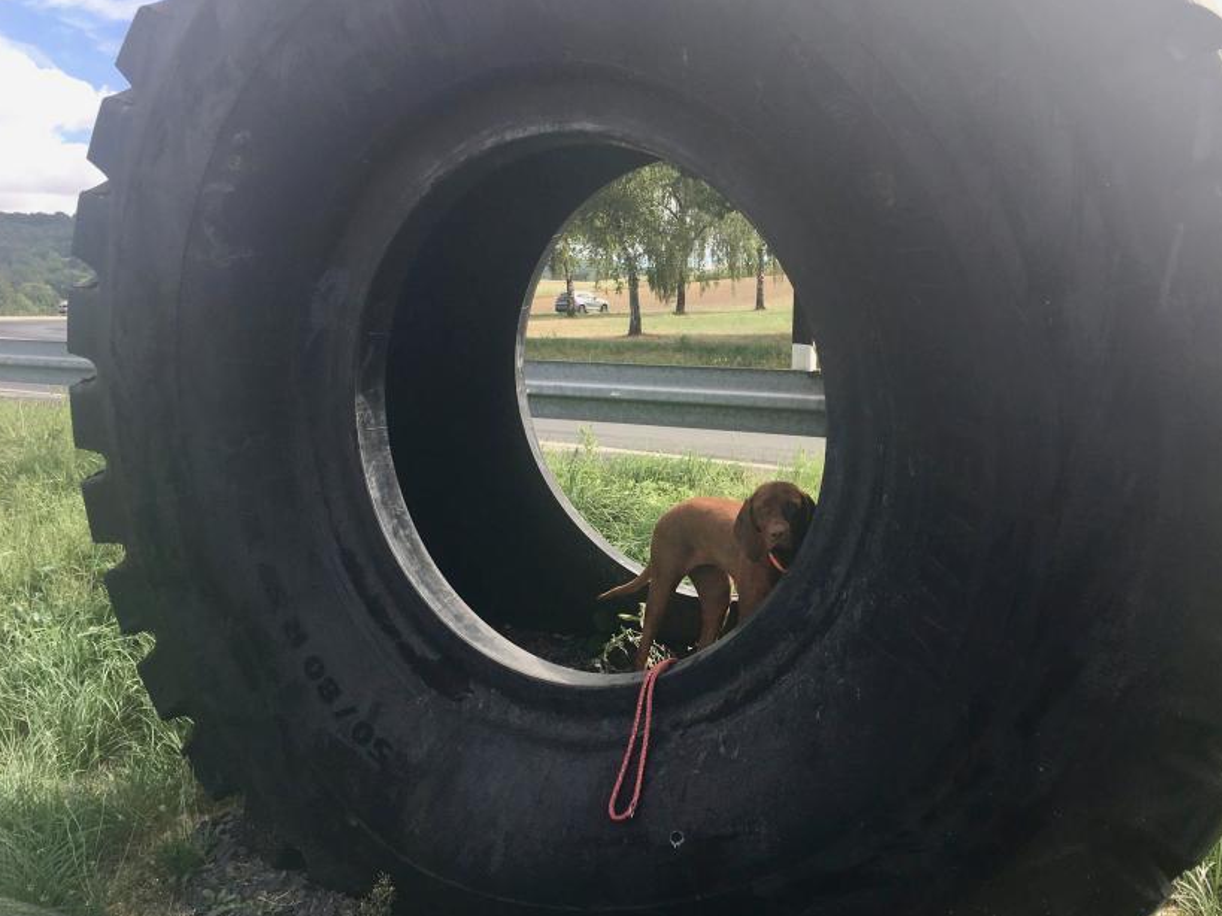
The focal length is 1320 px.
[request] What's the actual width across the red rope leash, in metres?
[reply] approx. 0.05 m
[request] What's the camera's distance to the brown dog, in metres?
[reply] approx. 3.72 m
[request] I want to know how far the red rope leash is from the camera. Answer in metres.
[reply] approx. 2.90 m
